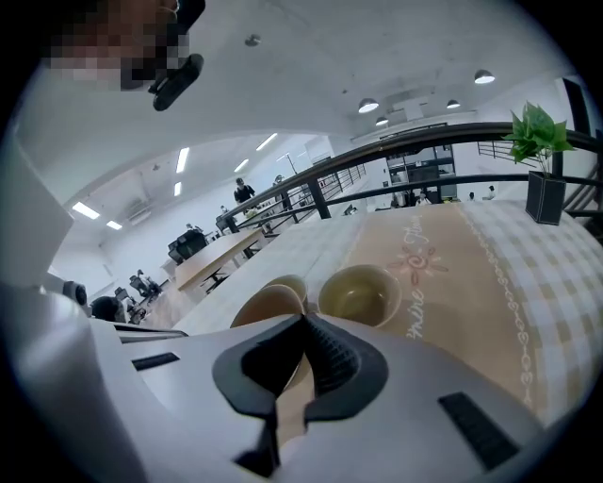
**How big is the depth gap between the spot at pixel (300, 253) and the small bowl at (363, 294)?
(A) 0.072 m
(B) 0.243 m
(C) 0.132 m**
B

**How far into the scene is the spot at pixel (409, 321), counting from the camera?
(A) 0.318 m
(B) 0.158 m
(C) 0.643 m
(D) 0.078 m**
B

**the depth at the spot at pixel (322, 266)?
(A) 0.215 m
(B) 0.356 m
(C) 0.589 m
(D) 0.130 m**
B

